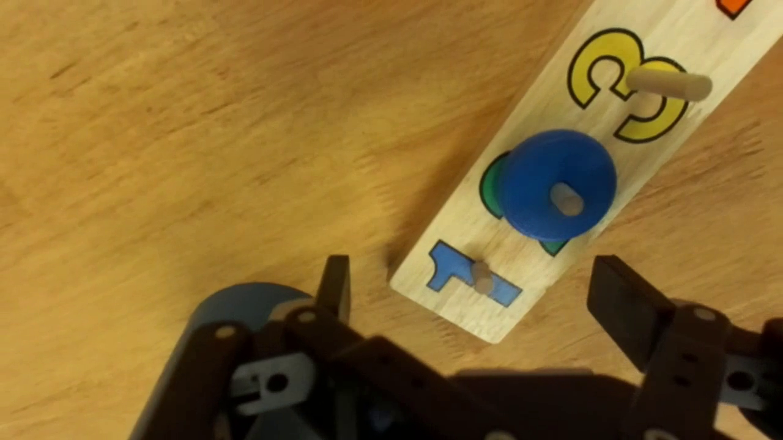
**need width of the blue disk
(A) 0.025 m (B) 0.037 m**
(B) 0.037 m

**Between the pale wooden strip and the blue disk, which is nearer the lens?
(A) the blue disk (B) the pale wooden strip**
(A) the blue disk

